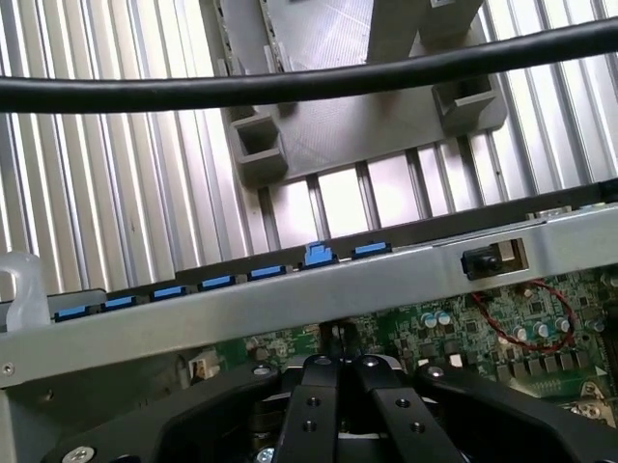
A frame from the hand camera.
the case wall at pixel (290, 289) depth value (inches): 5
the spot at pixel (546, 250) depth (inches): 5
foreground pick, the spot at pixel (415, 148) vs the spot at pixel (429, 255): spot at pixel (429, 255)
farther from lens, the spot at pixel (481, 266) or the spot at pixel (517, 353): spot at pixel (517, 353)
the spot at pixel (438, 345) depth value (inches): 10
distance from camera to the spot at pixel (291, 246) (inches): 12
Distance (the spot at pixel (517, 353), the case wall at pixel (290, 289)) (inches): 8
